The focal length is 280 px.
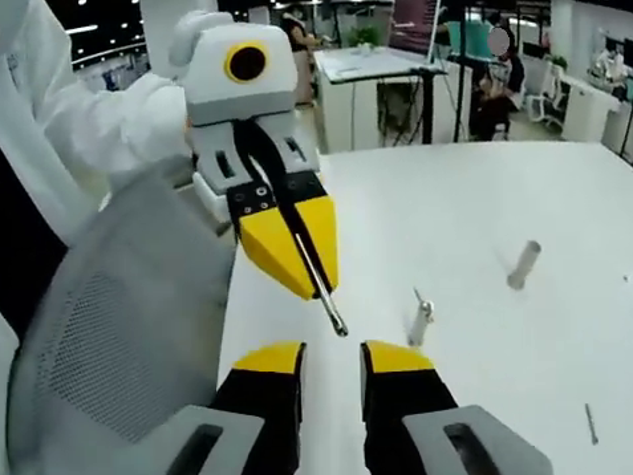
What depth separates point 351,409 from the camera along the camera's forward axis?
0.221 meters

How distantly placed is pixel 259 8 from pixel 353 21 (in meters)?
1.811

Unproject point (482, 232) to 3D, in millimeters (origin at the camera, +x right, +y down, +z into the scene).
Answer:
(244, -4, 366)

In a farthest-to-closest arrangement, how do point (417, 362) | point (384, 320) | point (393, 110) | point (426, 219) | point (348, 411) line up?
point (393, 110) > point (426, 219) > point (384, 320) > point (348, 411) > point (417, 362)

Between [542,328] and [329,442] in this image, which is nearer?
[329,442]

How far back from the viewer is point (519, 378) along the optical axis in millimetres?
203

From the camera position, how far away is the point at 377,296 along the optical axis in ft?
1.033

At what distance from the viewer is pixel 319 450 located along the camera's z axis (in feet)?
0.634

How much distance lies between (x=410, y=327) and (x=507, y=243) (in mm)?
204

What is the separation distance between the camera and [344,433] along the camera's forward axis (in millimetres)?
204

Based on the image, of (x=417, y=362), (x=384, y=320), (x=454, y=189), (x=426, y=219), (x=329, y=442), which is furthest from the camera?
(x=454, y=189)

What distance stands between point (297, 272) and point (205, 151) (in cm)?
9.2

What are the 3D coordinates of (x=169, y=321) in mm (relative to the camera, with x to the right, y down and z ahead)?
(-160, 94, 269)

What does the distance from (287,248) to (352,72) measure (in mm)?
611

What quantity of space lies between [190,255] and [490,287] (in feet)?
1.224

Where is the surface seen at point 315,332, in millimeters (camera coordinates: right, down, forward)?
(-1, 101, 289)

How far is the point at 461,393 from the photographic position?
0.211 meters

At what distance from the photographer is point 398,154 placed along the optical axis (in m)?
0.576

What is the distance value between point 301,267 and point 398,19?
90.4 centimetres

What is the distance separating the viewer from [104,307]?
0.208 meters

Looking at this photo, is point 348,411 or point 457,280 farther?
point 457,280

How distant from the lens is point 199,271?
336mm

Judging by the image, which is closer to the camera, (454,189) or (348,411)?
(348,411)
